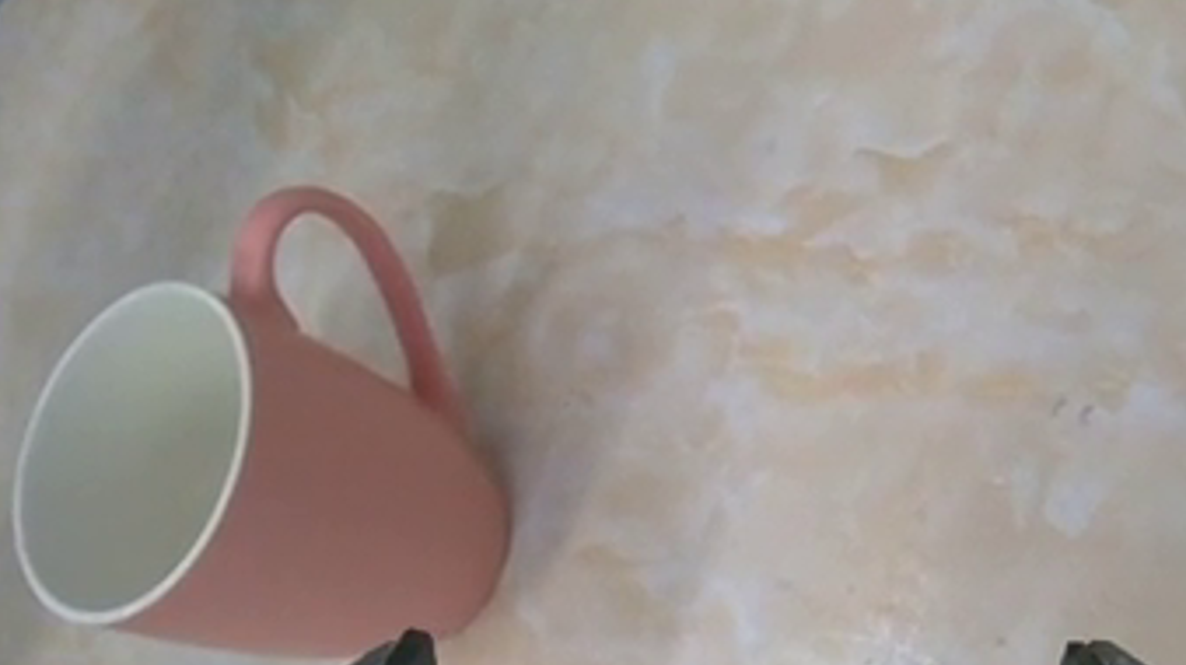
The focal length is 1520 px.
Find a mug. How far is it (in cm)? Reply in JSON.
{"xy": [257, 491], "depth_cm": 32.9}
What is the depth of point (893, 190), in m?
0.384
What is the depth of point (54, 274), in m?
0.565
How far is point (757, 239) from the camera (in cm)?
40.2
